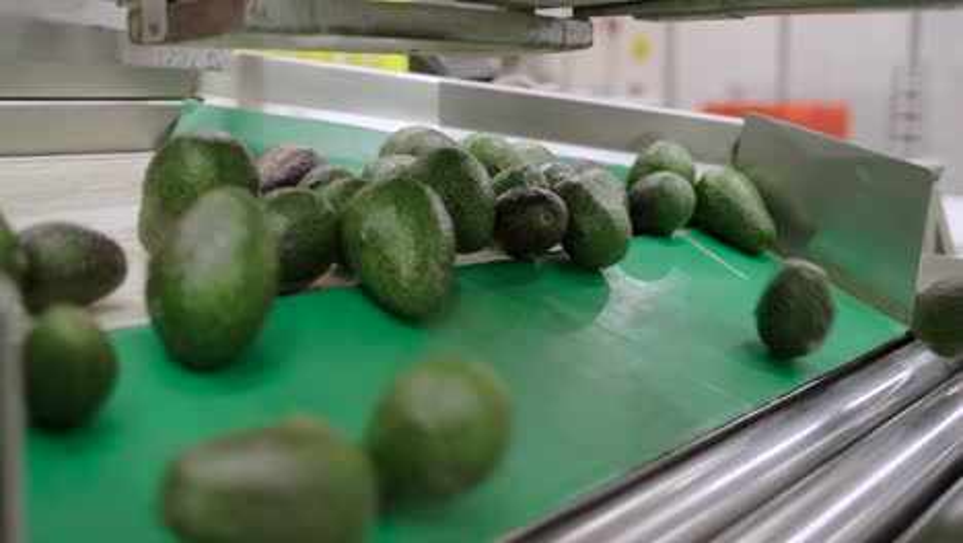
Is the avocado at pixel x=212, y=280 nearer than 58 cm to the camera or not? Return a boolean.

False

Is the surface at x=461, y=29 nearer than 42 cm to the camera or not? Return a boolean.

False

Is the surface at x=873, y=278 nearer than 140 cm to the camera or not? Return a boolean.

True

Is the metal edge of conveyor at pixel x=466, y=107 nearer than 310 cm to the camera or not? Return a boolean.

True

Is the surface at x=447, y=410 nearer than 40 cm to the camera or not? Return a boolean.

False

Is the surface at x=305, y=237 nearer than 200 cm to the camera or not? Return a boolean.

True

